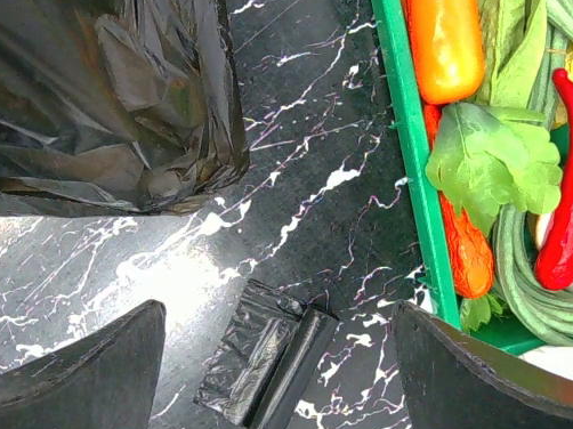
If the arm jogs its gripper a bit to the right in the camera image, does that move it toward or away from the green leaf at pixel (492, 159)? toward
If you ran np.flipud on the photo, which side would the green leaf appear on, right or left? right
